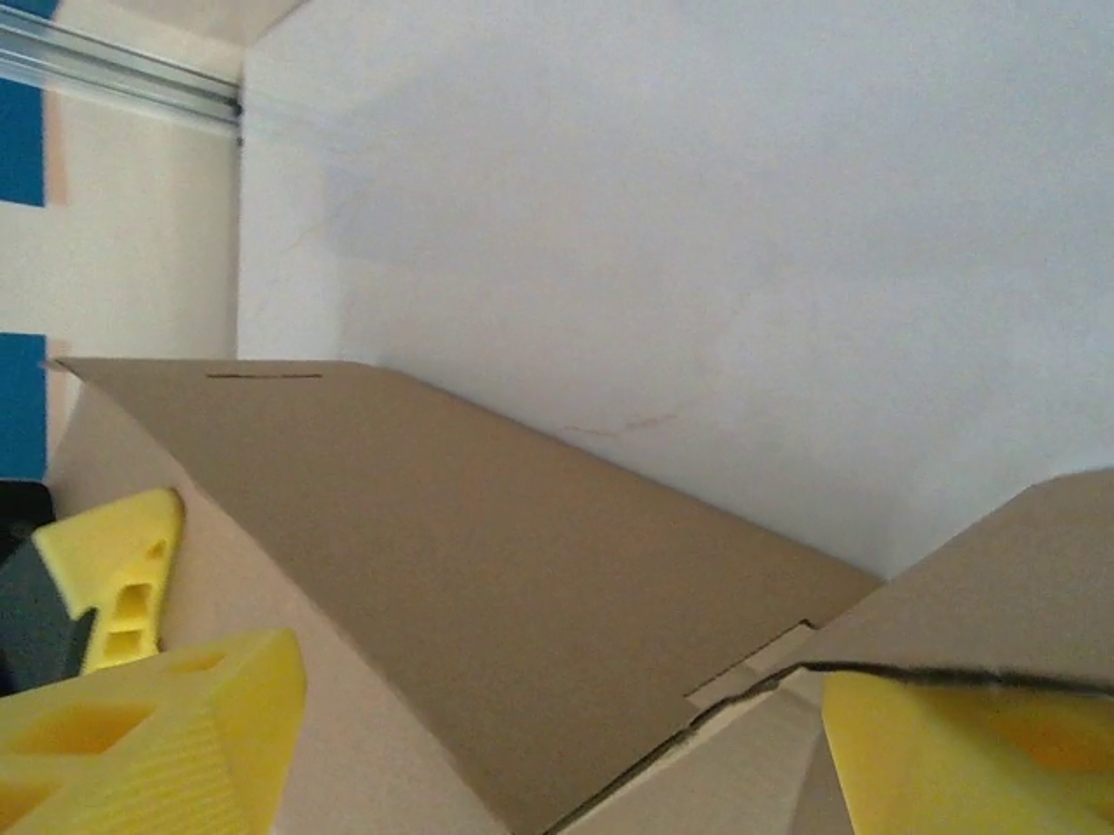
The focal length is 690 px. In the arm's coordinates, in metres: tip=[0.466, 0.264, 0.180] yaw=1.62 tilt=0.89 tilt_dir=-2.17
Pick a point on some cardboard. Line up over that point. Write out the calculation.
Cardboard: at (516, 613)
Where the gripper would land: (933, 538)
Gap right in the picture ≈ -0.056 m
Gap up in the picture ≈ -0.011 m
Picture right, in the arm's axes = (cos(yaw), sin(yaw)) = (cos(1.62), sin(1.62)) = (-0.049, 0.999)
Picture up, in the arm's axes = (-sin(yaw), cos(yaw)) = (-0.999, -0.049)
Move = gap right × picture right + gap up × picture up = -0.056 × (-0.049, 0.999) + (-0.011) × (-0.999, -0.049) = (0.014, -0.055) m
Target = tip + move = (0.466, 0.264) + (0.014, -0.055) = (0.480, 0.209) m
Distance to move = √(0.014² + (-0.055)²) = 0.057 m
Lined up before the move (within 0.02 m)? 0.057 ≥ 0.02, so no
